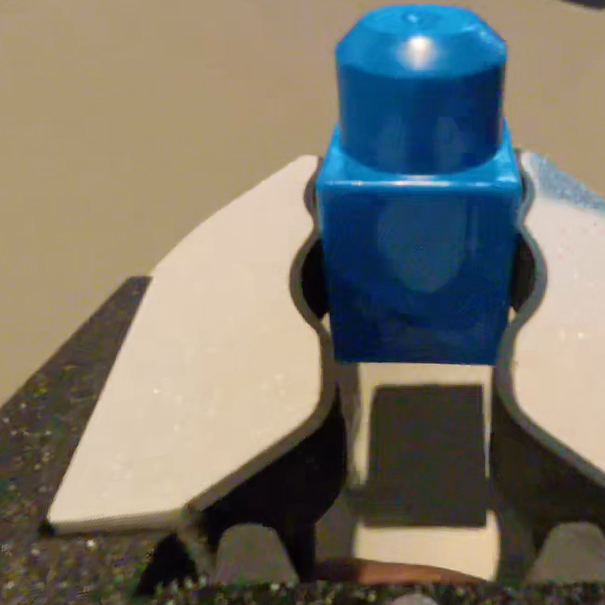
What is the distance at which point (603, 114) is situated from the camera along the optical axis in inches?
8.39

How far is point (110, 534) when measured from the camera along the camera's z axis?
0.228ft

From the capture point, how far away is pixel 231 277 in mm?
98

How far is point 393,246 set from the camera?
9.6 centimetres

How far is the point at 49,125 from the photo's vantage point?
27.6 centimetres

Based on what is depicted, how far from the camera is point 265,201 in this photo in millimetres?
112

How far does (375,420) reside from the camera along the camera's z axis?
18.1 cm

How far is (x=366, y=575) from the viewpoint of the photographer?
16.2 cm
